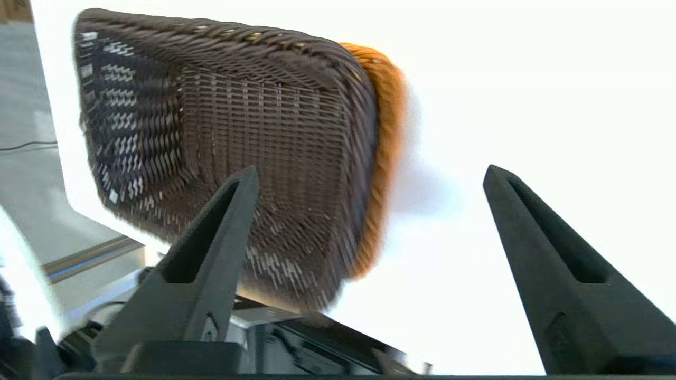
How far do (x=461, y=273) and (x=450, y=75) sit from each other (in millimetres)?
213

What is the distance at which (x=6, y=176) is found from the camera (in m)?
2.077

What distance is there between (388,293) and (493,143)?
0.712 feet

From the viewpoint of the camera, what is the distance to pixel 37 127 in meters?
1.969

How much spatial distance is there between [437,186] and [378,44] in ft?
0.542

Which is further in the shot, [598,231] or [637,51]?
[598,231]

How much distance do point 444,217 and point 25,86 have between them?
2543 mm

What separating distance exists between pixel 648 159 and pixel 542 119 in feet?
0.291

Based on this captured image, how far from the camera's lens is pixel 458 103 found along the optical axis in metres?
0.344

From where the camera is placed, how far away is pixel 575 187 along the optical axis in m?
0.314

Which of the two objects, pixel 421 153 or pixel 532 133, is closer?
pixel 532 133

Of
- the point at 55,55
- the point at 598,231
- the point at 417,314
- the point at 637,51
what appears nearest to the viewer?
the point at 637,51

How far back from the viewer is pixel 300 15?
398 mm

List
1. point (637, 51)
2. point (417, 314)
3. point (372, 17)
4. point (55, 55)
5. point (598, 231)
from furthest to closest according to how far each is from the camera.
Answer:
point (55, 55)
point (417, 314)
point (372, 17)
point (598, 231)
point (637, 51)

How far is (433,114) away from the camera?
0.357 metres

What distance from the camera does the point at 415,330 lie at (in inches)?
16.53

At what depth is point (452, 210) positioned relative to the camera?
36.9 cm

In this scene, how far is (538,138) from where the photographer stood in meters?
0.319

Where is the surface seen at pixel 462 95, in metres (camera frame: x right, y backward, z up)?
(0.124, -0.340, 0.097)

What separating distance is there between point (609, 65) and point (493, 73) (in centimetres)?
8.9

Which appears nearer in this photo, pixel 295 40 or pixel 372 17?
pixel 295 40

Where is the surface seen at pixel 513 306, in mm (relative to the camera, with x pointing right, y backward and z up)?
(186, -362, -123)

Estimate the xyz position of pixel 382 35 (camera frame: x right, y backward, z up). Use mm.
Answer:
(47, -363, 167)
